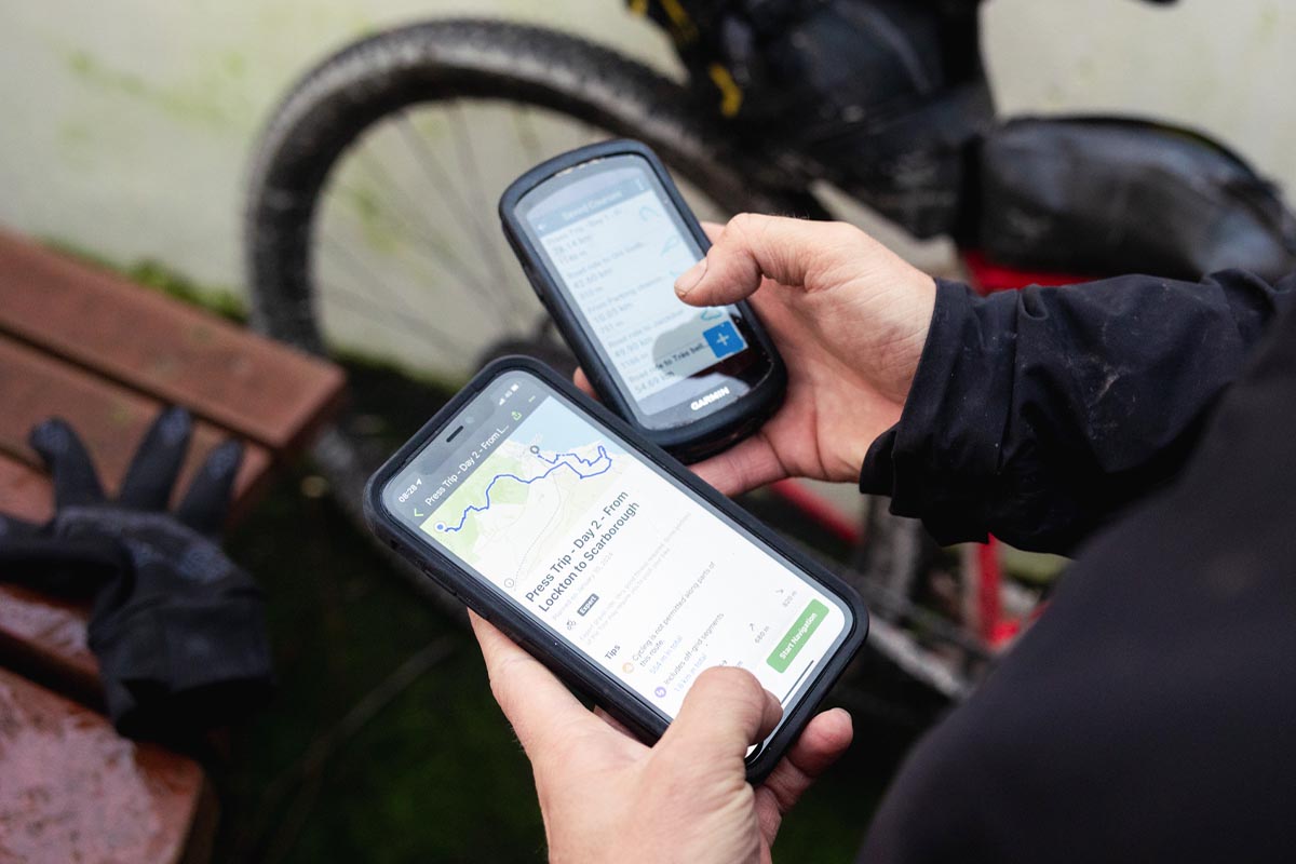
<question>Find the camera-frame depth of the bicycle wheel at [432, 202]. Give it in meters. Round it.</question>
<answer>1.48</answer>
